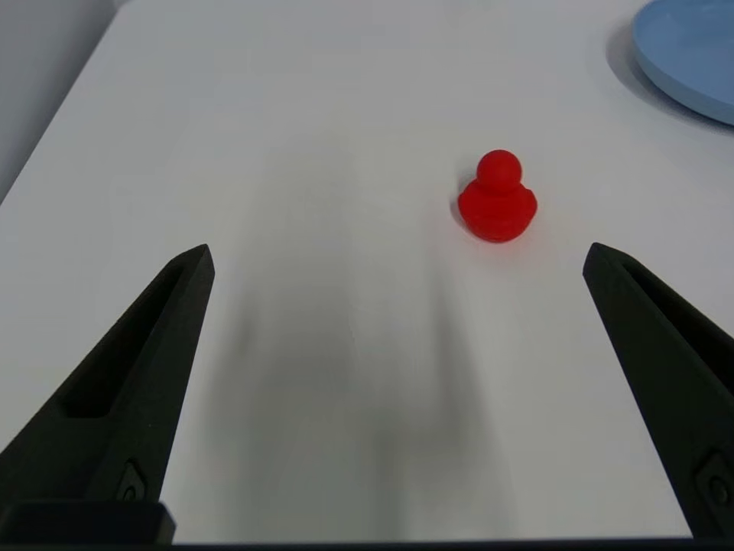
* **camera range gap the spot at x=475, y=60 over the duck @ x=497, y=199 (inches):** 5.4
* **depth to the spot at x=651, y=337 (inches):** 3.6
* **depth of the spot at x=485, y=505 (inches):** 8.1
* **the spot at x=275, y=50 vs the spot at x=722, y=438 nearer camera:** spot at x=722, y=438
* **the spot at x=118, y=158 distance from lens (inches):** 14.6
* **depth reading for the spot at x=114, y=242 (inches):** 12.5
